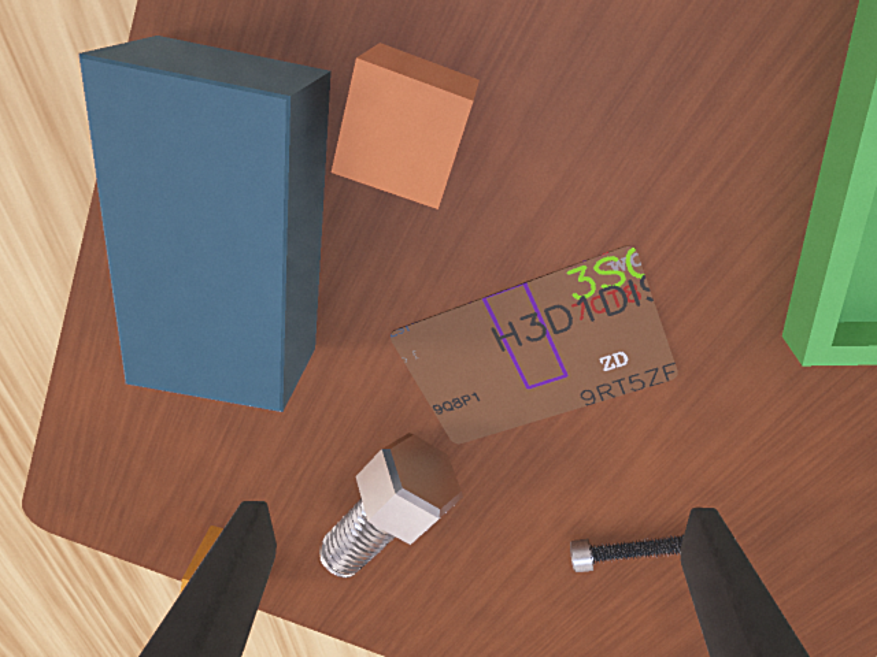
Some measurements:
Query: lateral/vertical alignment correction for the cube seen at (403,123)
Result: 1.9 cm left, 5.6 cm up.
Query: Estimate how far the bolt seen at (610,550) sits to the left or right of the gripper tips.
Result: 5.3 cm right.
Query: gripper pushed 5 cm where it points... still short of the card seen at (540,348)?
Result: Yes.
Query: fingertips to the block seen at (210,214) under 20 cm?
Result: Yes.
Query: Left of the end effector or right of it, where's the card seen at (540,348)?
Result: Right.
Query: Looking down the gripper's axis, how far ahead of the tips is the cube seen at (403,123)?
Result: Roughly 7.3 cm.
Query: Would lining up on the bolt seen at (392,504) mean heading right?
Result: No.
